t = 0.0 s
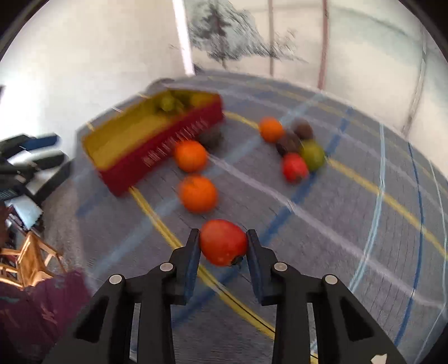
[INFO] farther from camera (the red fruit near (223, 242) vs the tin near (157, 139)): the tin
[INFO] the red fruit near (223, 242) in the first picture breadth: 2.9 cm
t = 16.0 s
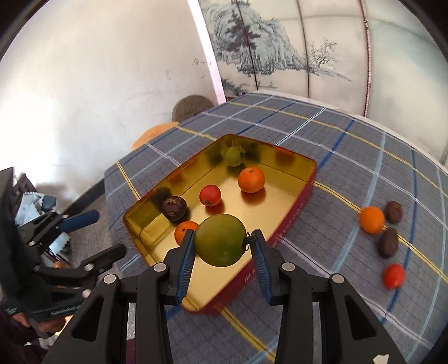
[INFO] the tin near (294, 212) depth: 18.5 cm
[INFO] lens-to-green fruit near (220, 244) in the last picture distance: 9.8 cm
